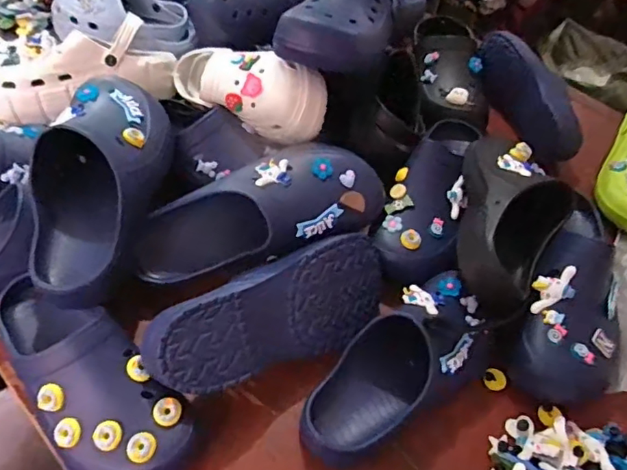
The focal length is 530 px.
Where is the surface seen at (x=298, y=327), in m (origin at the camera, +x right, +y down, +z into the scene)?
(-0.015, 0.094, 0.537)

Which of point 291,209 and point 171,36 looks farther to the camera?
point 171,36

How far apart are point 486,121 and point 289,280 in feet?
1.480

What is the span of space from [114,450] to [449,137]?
0.611m

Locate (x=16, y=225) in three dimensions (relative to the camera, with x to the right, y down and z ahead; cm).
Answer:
(-32.1, -1.1, 57.1)

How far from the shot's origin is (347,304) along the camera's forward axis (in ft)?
1.879

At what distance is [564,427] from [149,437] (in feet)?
1.306

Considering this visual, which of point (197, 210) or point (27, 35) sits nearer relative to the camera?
point (197, 210)

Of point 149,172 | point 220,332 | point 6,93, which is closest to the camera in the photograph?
point 220,332

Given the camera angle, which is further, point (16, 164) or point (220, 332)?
point (16, 164)

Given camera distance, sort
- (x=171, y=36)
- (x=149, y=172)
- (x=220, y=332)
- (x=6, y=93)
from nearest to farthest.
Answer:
(x=220, y=332)
(x=149, y=172)
(x=6, y=93)
(x=171, y=36)

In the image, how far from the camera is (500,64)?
81.4cm

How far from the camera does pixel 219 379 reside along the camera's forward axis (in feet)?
1.597

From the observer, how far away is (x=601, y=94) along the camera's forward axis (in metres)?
1.813

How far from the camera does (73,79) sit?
2.322 ft

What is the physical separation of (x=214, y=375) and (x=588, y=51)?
6.211ft

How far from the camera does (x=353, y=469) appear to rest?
0.521m

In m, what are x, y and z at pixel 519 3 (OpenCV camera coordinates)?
(0.722, -0.810, 1.855)

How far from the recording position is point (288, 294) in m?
0.533

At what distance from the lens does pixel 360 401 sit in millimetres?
534

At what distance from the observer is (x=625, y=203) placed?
2.236 ft

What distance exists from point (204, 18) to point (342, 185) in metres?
0.370

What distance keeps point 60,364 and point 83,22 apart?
585mm
